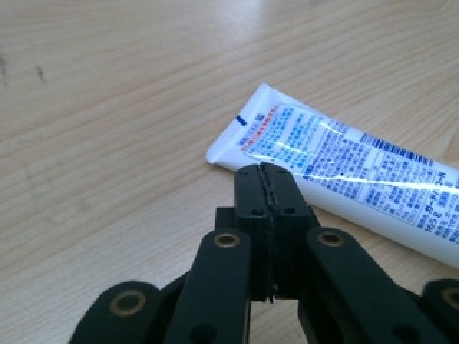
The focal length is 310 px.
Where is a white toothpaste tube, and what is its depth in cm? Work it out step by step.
Position in the image: (441, 211)
Edge pixels: (367, 226), (400, 148)
Size in pixels = sqrt((400 - 367)^2 + (226 - 148)^2) = 85 px
Actual size: about 3.9 cm
Depth = focal length * actual size / size in pixels = 310 * 3.9 / 85 = 14.2 cm
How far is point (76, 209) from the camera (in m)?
0.16
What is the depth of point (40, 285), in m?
0.14
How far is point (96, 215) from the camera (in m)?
0.15
